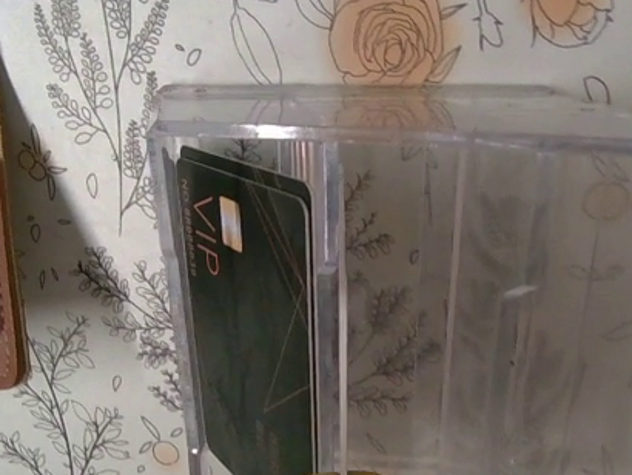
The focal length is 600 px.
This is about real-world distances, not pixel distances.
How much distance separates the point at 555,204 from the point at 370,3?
2.53 inches

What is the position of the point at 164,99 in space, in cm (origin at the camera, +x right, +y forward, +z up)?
(-3.7, 15.2, 3.4)

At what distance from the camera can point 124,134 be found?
0.157 metres

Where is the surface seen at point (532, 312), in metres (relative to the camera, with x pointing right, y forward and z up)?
(0.057, 0.155, -0.020)

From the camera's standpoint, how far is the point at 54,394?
0.615 ft

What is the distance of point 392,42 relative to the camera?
140 millimetres

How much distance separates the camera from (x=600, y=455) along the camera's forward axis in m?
0.165

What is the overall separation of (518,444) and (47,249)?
5.73 inches

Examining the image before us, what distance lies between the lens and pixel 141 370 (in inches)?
7.07

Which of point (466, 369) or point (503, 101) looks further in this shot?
point (466, 369)

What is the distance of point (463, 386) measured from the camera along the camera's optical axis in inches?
6.48

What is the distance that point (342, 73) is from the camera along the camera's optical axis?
14.4 centimetres

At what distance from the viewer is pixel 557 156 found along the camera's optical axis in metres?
0.142

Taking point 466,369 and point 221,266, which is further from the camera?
point 466,369

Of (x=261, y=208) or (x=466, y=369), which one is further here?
(x=466, y=369)

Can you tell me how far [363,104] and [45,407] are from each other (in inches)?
5.46

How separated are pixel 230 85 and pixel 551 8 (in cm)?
7.5

